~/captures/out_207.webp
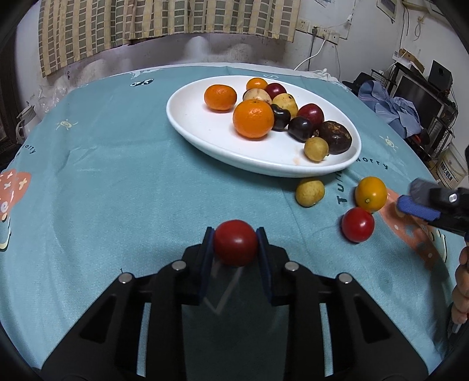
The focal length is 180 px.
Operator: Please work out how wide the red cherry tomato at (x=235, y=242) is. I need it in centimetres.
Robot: 3 cm.
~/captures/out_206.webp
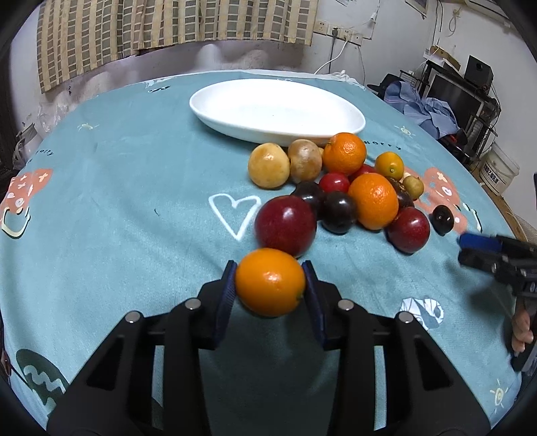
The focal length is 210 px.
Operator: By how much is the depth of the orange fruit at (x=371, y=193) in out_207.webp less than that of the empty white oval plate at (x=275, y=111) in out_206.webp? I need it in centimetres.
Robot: 16 cm.
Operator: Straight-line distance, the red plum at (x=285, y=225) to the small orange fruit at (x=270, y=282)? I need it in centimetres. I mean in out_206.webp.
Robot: 4 cm.
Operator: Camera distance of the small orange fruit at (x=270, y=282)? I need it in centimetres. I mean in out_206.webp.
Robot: 9 cm.
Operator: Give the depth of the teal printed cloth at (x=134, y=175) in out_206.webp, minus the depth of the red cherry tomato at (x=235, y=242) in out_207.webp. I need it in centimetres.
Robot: 7 cm.
